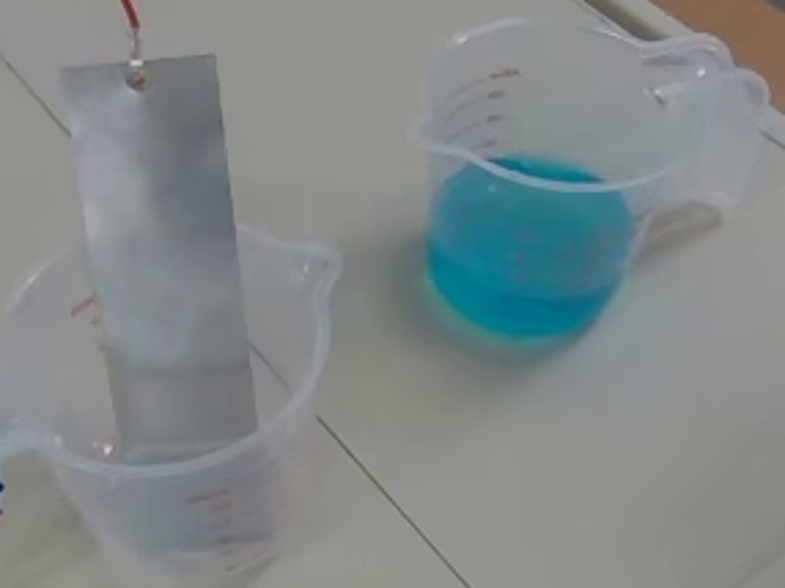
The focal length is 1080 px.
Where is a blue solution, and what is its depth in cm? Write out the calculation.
Pixel: (528, 262)
Opposite edges: (430, 239), (622, 274)
Size in pixels = sqrt((622 - 430)^2 + (274 - 239)^2) = 195 px
Actual size: about 7.1 cm
Distance from the camera = focal length * actual size / size in pixels = 1080 * 7.1 / 195 = 39.3 cm
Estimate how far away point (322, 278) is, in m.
0.311
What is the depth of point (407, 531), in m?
0.363
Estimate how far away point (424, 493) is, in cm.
37.1
